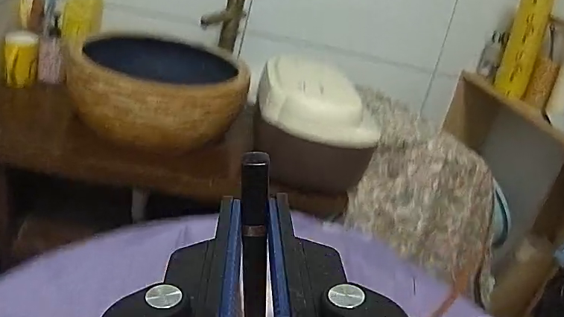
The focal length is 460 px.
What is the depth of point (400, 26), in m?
1.246
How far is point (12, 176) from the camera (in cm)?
79.7
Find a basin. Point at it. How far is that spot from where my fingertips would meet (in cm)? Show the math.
Where the fingertips would meet: pixel (254, 211), depth ~ 13.1 cm
Basin: pixel (147, 91), depth ~ 76.0 cm
Ahead = object depth - fingertip depth = 76.0 - 13.1 = 62.9 cm
Right of the fingertips ~ -18.1 cm
Down from the fingertips ~ -3.5 cm
Distance = sqrt(ahead**2 + right**2 + down**2) = sqrt(62.9**2 + (-18.1)**2 + (-3.5)**2) = 65.5 cm
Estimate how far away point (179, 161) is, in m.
0.829
